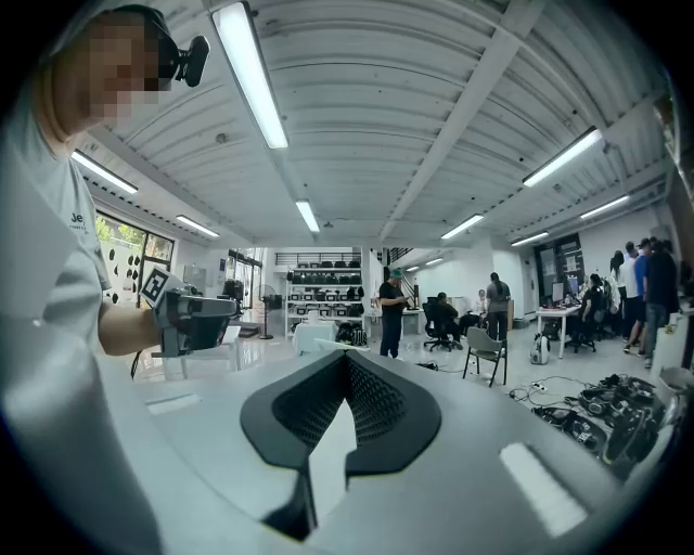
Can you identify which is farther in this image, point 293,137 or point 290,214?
point 290,214

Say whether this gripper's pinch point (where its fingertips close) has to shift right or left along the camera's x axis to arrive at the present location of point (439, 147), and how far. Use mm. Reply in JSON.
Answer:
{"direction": "right", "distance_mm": 1028}

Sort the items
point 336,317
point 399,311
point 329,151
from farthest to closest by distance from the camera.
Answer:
1. point 336,317
2. point 399,311
3. point 329,151

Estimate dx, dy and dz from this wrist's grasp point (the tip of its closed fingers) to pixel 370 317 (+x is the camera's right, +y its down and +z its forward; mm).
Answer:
(592, 1132, 4136)

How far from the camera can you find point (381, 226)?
13.121 feet

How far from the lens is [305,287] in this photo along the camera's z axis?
4286 millimetres

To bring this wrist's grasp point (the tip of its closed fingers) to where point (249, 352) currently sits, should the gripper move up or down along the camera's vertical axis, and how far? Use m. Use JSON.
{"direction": "down", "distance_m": 1.573}

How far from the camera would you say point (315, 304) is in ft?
13.899

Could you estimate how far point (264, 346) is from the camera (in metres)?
3.340

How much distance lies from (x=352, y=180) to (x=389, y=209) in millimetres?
1185

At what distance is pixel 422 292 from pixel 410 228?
2489 millimetres

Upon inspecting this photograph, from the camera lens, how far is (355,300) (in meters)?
4.130

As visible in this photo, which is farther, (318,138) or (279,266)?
(279,266)

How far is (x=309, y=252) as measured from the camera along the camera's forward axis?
5.184 m

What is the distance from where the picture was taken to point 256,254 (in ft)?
17.947

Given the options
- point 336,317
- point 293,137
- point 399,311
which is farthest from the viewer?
point 336,317

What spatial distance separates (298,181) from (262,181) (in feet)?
1.879

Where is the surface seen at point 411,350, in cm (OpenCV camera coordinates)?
(132.5, 164.0, 311.8)

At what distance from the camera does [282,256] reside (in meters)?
5.227

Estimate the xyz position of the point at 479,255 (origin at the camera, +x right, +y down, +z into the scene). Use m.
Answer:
(3.839, -0.504, 4.020)

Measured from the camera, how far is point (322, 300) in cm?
421.0

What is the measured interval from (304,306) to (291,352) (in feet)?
4.536

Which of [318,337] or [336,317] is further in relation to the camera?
[336,317]

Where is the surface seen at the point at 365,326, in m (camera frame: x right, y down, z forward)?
(0.457, 1.403, 4.090)

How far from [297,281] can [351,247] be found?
1921 millimetres

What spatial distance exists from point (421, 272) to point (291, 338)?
4.675 metres

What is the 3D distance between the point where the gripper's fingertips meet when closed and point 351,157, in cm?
233.3
